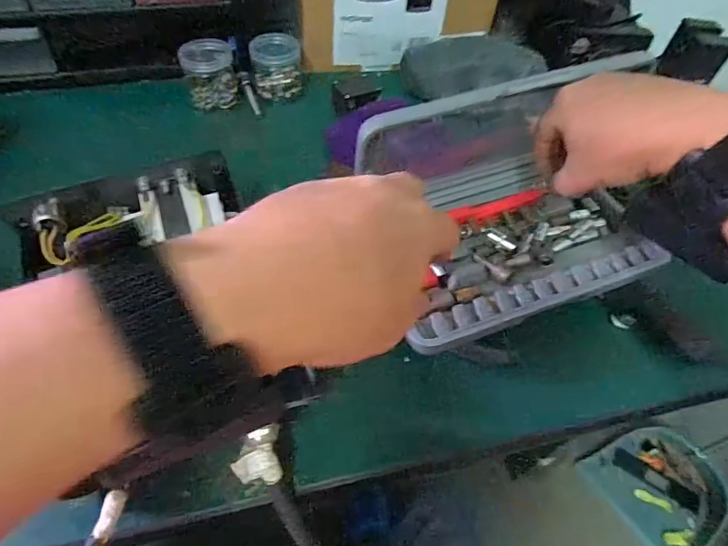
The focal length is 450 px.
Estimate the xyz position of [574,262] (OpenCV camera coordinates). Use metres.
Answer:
(0.177, -0.009, 0.383)

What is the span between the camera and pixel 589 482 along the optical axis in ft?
3.697

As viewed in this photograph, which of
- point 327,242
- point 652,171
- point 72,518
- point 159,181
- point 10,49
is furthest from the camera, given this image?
point 10,49

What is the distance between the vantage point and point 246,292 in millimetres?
129

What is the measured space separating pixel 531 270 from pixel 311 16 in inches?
17.77

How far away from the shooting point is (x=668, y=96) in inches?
10.34

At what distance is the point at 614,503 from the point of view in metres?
1.099

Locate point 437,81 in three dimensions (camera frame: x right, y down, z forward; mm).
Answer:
(93, -247, 584)

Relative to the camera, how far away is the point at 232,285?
5.04 inches

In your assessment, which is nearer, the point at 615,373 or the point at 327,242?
the point at 327,242

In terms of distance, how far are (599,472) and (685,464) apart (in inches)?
7.92

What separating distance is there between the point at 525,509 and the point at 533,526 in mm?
36

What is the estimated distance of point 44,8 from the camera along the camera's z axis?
532 millimetres

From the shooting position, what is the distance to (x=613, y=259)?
0.387m

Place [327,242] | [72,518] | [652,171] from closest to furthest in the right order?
1. [327,242]
2. [652,171]
3. [72,518]

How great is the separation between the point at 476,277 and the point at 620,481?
41.15 inches

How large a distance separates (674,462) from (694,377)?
96.2 cm

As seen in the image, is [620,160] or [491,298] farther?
[491,298]

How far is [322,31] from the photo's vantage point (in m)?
0.608

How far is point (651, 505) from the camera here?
108.9cm

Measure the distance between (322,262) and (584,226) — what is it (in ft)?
1.091

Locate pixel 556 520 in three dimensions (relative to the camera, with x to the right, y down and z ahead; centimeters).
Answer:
(46.1, 59.5, 109.4)

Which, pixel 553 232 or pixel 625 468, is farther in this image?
pixel 625 468
